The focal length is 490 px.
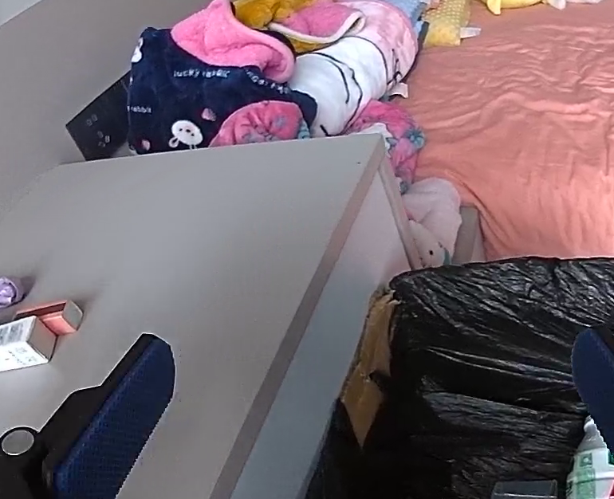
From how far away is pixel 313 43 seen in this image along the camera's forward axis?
0.777m

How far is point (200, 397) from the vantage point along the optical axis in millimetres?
264

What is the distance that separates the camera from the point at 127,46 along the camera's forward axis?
2.364 ft

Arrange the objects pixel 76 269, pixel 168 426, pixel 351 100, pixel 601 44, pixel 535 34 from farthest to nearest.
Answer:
1. pixel 535 34
2. pixel 601 44
3. pixel 351 100
4. pixel 76 269
5. pixel 168 426

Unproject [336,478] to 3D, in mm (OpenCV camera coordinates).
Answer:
(15, 155, 305)

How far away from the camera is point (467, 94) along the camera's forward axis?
91.6cm

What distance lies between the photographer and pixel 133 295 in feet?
1.152

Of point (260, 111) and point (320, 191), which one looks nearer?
point (320, 191)

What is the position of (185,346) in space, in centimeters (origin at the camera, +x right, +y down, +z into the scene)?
(-7.6, 6.1, 29.5)

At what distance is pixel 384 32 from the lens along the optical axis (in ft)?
2.893

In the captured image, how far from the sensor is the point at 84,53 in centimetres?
65.2

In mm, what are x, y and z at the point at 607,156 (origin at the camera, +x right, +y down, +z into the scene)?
(479, -142, 670)

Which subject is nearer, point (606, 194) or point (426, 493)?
point (426, 493)

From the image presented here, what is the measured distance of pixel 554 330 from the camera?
35.6 cm

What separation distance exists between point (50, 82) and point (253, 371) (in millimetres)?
572

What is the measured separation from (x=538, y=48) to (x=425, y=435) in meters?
0.925

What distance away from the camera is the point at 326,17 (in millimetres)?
815

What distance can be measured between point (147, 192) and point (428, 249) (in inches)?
13.91

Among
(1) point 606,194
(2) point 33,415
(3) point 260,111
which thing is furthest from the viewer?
(1) point 606,194

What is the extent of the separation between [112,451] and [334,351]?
249 millimetres

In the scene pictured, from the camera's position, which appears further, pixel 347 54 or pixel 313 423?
pixel 347 54

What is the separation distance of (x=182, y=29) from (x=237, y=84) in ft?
0.435

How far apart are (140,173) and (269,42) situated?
0.248 meters
